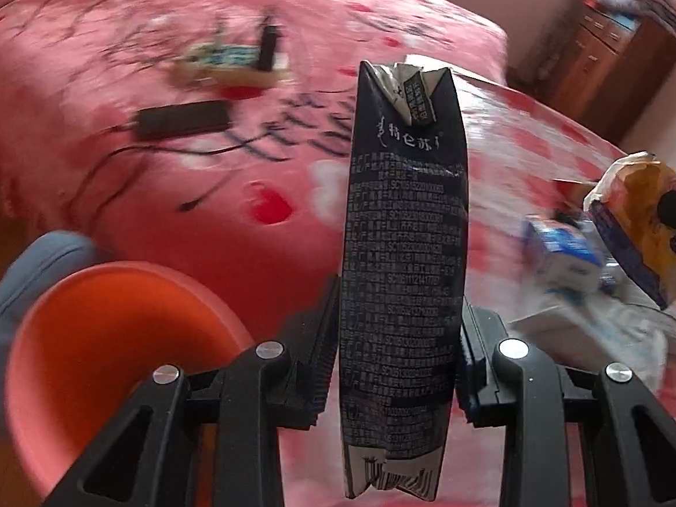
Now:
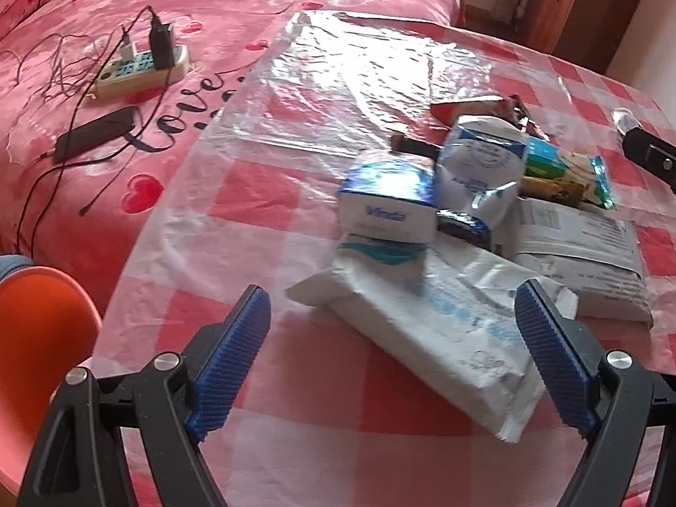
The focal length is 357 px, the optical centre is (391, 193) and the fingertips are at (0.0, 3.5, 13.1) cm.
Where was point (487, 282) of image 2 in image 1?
[623, 321]
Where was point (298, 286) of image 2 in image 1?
[526, 319]
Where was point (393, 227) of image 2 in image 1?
[578, 280]
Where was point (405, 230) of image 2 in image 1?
[584, 283]
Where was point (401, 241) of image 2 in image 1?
[576, 290]
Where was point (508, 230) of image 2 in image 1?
[621, 287]
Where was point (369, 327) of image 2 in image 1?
[580, 349]
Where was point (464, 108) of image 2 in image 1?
[580, 190]
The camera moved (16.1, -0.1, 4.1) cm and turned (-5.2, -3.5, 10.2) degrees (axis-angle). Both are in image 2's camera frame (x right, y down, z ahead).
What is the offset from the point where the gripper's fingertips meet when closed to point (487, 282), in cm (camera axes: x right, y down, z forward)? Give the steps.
In image 1: (623, 321)
Lens distortion: too large to triangulate
Depth ≈ 18.1 cm
Right of the camera ≈ 5.1 cm
Down from the camera ≈ 4.7 cm
From the fingertips = (right, down, depth) − fingertips = (5.1, 4.7, 18.1) − (0.0, 3.5, 13.1) = (5.1, 1.2, 5.0) cm
If I closed now, would that point be between the fingertips? no
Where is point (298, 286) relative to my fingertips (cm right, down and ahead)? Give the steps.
In image 1: (526, 319)
Lens distortion: too large to triangulate
Depth ≈ 17.2 cm
Right of the camera ≈ -4.7 cm
Down from the camera ≈ 4.7 cm
From the fingertips = (right, down, depth) − fingertips = (-4.7, 4.7, 17.2) − (0.0, 3.5, 13.1) = (-4.7, 1.2, 4.1) cm
If I closed now, would that point be between the fingertips? no
